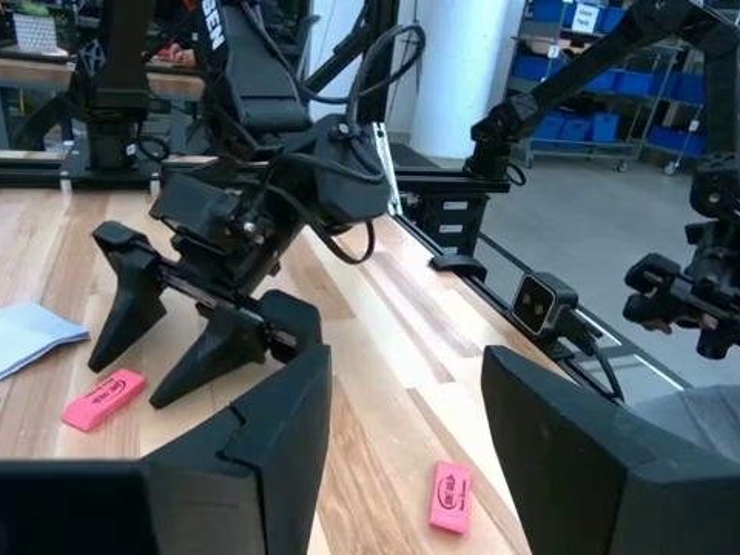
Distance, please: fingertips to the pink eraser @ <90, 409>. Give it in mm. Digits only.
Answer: 262
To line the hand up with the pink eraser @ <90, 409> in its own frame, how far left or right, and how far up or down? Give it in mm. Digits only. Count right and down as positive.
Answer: [-176, 117]
